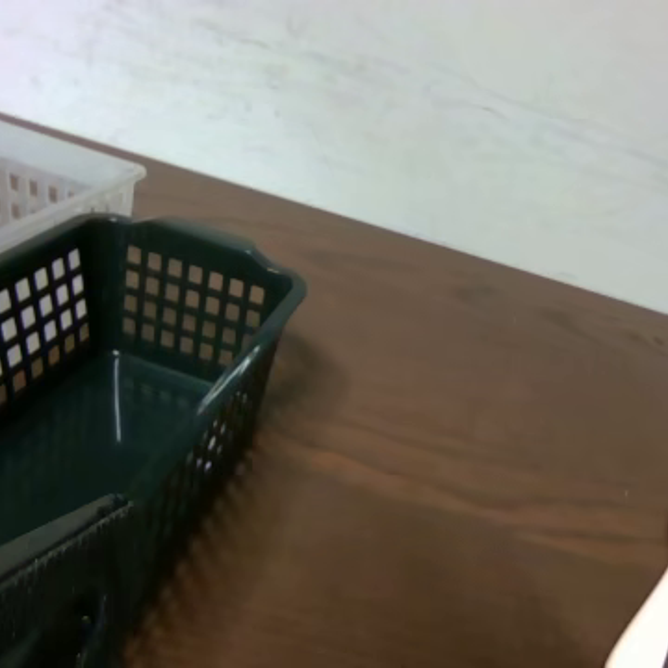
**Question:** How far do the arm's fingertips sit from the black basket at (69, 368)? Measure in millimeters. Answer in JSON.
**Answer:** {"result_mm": 302}

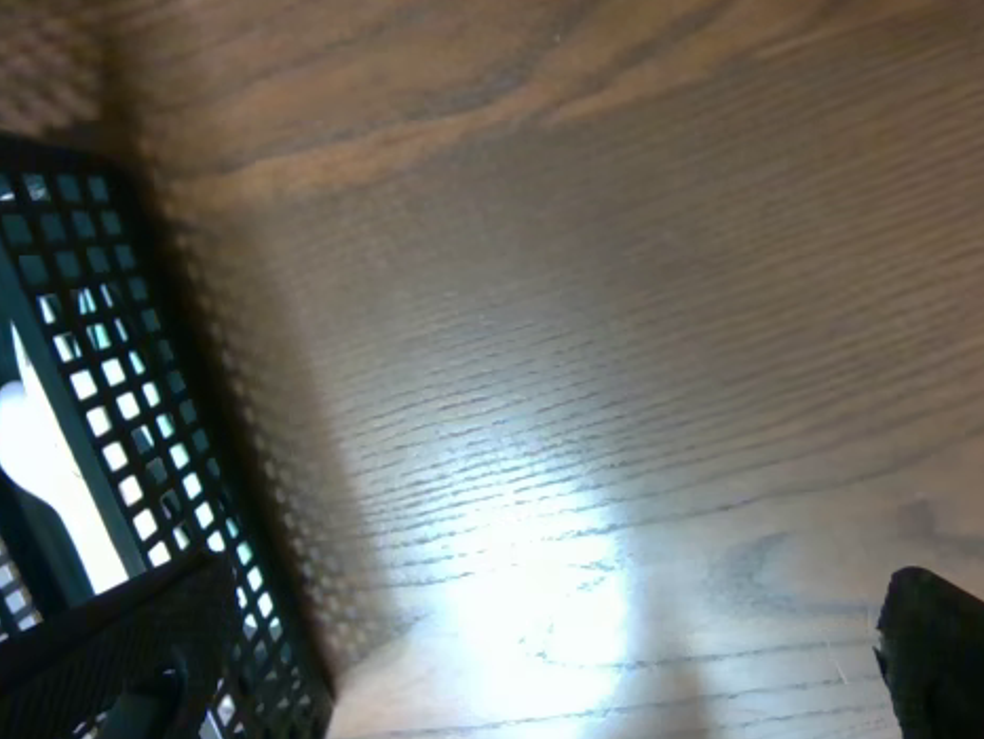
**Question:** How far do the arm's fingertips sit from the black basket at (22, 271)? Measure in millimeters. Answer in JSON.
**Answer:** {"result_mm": 186}

